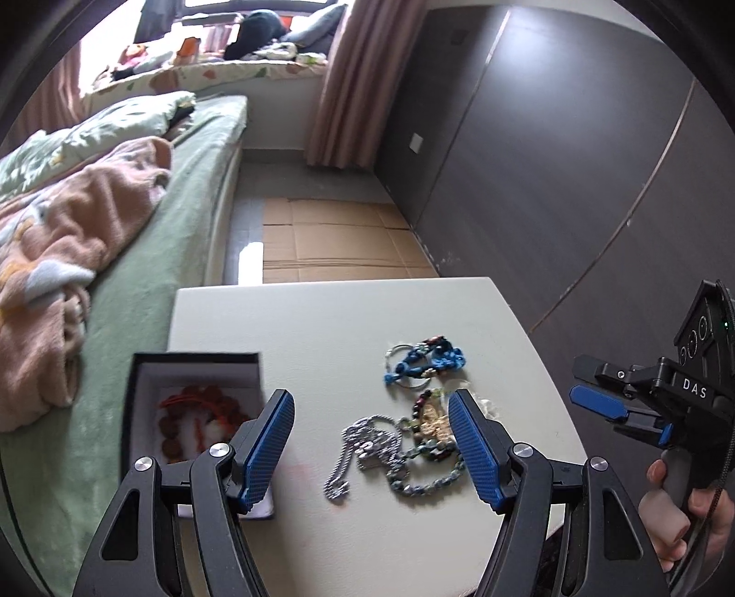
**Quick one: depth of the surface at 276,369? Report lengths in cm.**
24.7 cm

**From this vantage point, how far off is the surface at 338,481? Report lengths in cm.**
20.0 cm

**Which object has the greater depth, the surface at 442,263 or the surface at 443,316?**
the surface at 442,263

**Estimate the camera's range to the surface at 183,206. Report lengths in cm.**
36.7 cm

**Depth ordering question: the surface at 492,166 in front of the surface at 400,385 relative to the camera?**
no

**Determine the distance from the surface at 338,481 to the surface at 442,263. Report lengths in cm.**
102.2 cm

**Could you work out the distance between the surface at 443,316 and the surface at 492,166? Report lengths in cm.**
73.4 cm

